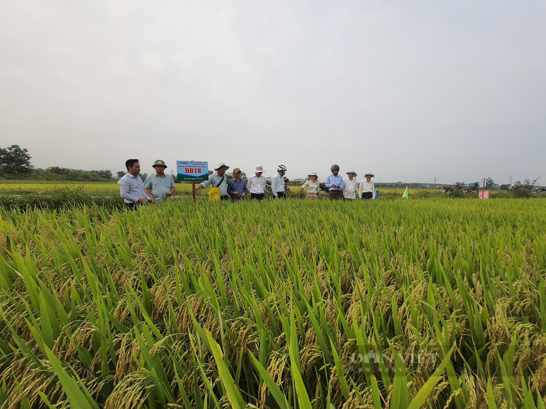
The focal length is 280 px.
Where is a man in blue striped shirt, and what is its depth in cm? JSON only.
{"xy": [132, 186], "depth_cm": 491.7}
